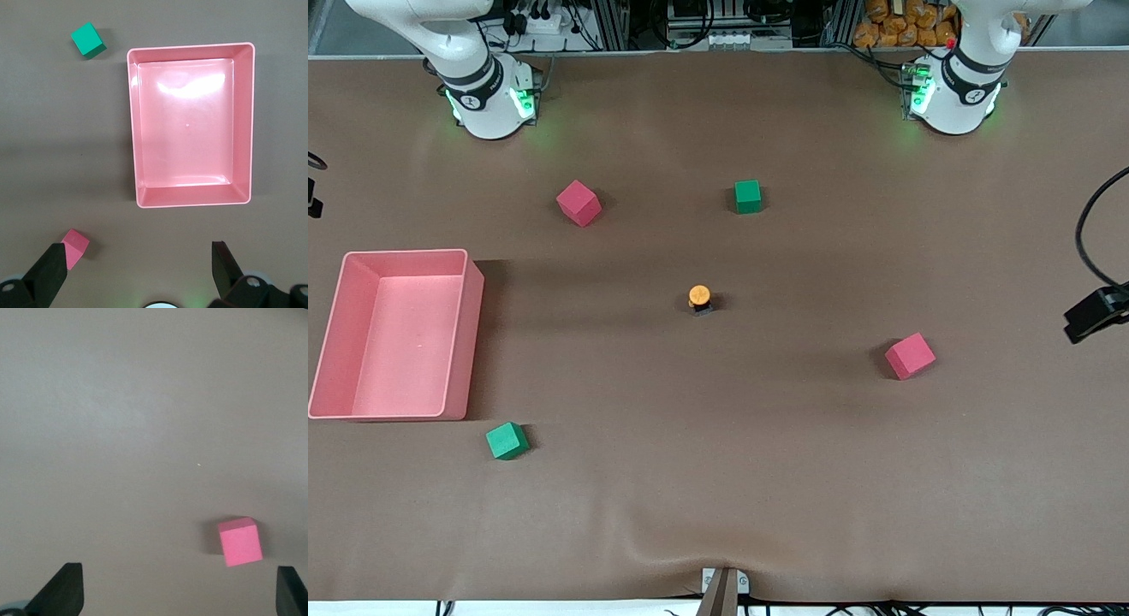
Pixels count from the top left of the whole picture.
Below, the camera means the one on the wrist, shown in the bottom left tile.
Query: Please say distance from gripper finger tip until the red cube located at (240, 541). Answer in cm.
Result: 38.3 cm
